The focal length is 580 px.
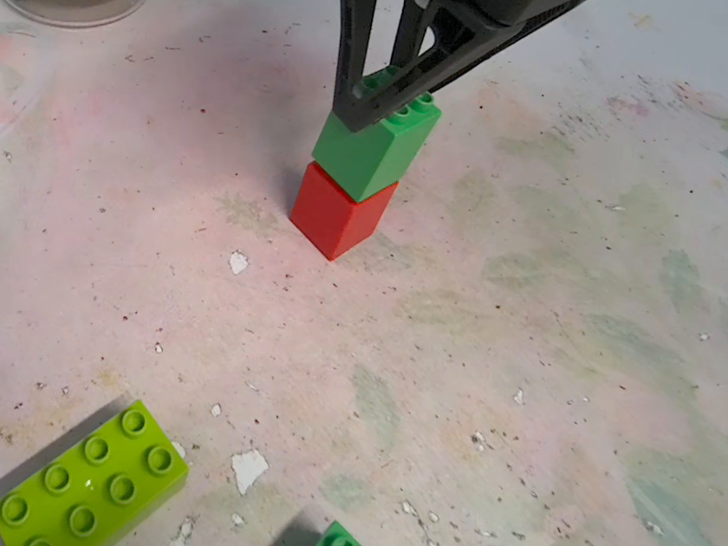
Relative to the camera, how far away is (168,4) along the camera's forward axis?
37.7 centimetres

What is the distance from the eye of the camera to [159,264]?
0.872 ft

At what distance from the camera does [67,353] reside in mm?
228

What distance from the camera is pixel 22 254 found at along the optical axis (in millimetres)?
242

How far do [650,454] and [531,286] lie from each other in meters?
0.082

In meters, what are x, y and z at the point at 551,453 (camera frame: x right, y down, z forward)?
(0.073, 0.070, 0.287)

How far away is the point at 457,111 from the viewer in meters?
0.403

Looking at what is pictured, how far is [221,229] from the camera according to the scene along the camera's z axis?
0.947 ft

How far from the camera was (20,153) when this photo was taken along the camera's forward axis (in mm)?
271

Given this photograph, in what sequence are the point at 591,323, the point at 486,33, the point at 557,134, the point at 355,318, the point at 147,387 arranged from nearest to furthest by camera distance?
the point at 486,33 → the point at 147,387 → the point at 355,318 → the point at 591,323 → the point at 557,134

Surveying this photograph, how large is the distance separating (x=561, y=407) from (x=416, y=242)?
0.094m

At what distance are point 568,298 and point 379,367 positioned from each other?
11.4 cm

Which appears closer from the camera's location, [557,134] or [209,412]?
[209,412]

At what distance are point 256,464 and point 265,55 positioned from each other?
25.1 cm

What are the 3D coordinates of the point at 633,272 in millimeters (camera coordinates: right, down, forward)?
(134, -2, 366)

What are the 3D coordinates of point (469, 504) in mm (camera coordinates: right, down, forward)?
(37, 85, 260)

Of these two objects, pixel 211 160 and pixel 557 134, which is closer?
pixel 211 160

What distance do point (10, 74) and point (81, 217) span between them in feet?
0.375

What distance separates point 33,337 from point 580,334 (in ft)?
0.852

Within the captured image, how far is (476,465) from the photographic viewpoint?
0.270m

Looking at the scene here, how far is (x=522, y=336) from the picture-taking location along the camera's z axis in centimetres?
31.6

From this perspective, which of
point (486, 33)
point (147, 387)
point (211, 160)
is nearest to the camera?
point (486, 33)

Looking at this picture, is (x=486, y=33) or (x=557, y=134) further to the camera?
(x=557, y=134)
